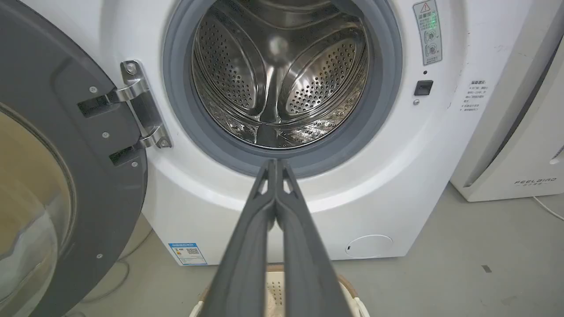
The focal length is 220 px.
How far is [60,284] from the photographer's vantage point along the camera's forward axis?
287mm

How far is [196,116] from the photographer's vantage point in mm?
356

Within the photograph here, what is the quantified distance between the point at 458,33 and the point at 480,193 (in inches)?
25.87

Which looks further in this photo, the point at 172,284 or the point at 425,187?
the point at 172,284

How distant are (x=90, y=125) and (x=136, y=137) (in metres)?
0.055

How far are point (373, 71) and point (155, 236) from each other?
777 mm

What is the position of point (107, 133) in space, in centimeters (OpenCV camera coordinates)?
(-22.0, -2.7, 27.2)

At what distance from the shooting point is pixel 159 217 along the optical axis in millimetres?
454

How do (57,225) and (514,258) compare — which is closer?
(57,225)

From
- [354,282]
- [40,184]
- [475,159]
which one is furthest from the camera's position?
[475,159]

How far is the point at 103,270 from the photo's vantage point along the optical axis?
33.0 cm

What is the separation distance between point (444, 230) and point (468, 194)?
6.57 inches

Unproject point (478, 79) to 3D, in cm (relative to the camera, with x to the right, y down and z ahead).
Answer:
(27.5, -10.3, 28.5)

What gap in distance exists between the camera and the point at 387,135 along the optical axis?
36.1 cm

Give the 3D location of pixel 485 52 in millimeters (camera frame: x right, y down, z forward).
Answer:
(267, -132, 264)

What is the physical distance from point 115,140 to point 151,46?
134 mm

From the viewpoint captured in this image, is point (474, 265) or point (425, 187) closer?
point (425, 187)

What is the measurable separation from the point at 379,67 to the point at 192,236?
50.4 cm

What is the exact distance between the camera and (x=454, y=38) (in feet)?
0.869

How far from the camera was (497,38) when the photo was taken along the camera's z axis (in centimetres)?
25.4

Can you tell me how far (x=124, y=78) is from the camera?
29.6cm

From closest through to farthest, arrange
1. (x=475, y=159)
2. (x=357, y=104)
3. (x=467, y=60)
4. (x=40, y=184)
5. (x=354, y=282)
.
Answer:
(x=40, y=184) < (x=467, y=60) < (x=357, y=104) < (x=354, y=282) < (x=475, y=159)

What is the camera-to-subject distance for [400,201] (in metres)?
0.430
